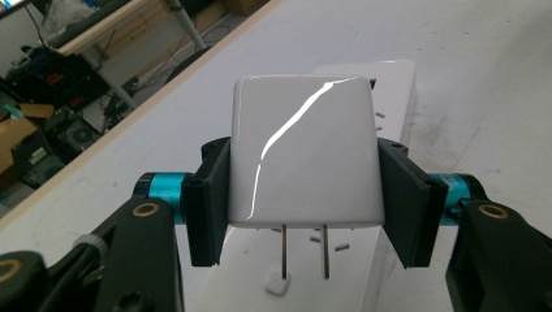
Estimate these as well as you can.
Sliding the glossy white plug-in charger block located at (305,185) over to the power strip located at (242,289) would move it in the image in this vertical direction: down.
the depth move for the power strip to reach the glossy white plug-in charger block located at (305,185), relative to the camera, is closer
